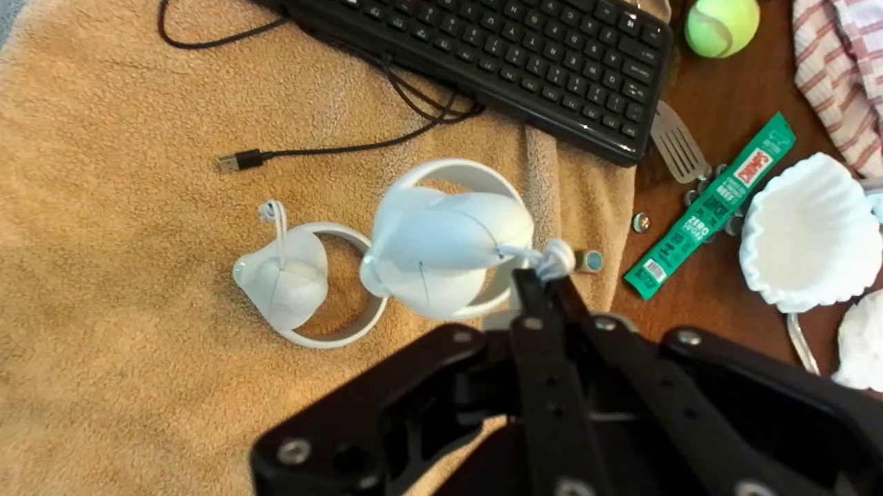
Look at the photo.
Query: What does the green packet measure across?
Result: About 35 mm.
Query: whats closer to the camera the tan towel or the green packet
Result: The tan towel.
